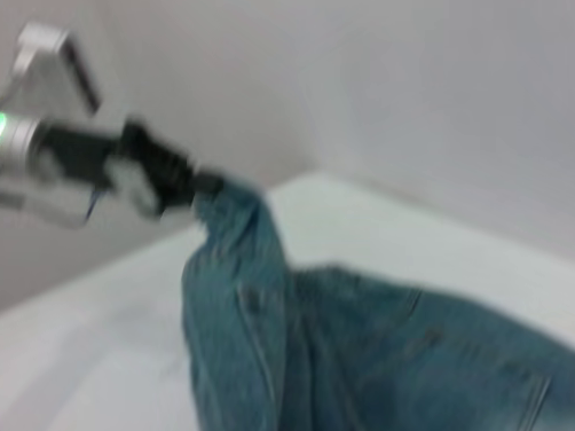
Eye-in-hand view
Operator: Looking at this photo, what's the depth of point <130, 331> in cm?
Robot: The camera is 74.0 cm from point <130, 331>.
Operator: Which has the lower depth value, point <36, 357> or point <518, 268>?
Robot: That's point <518, 268>.
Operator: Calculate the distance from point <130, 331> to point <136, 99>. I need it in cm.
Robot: Close to 66.7 cm.
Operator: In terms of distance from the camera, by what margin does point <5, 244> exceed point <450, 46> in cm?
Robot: That's about 66.5 cm.
